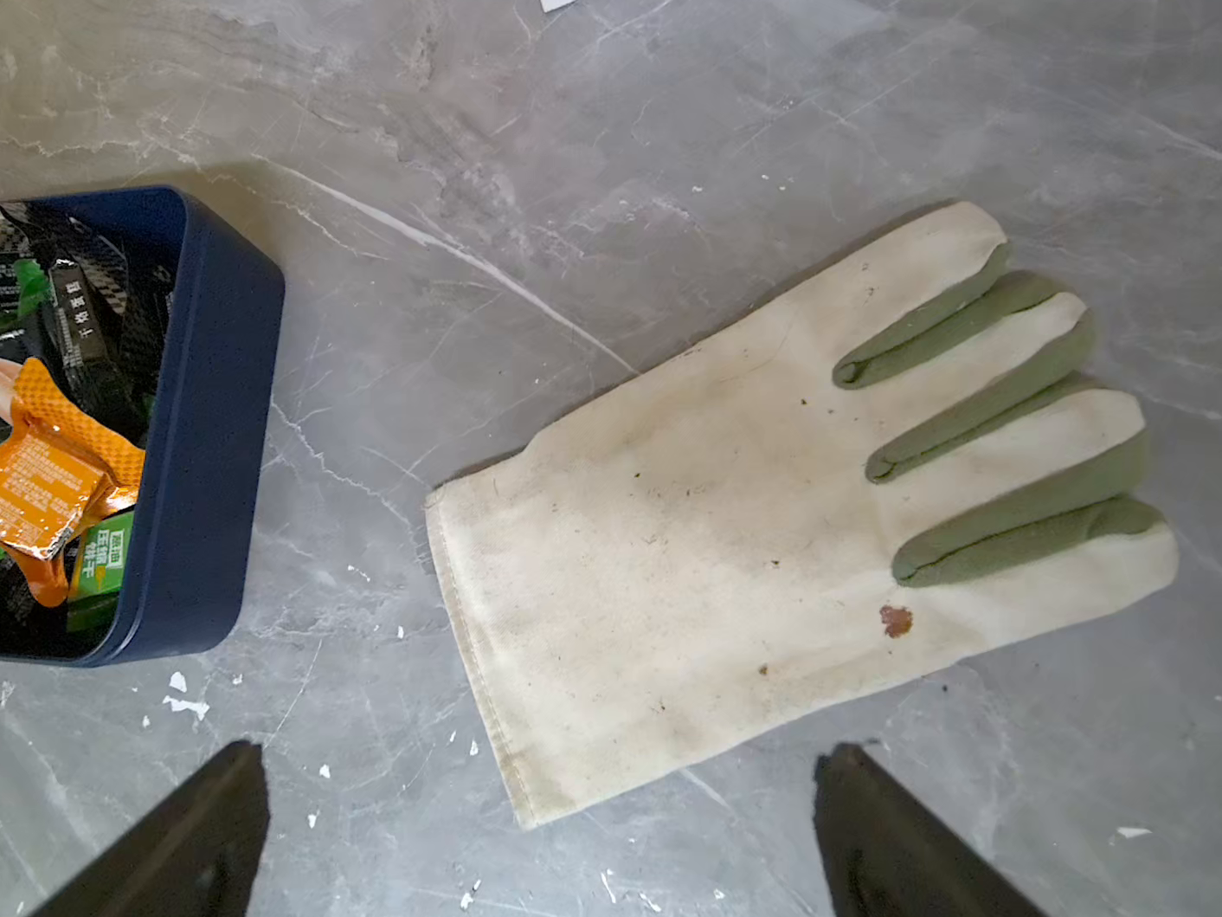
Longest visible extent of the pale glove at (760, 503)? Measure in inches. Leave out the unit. 9.9
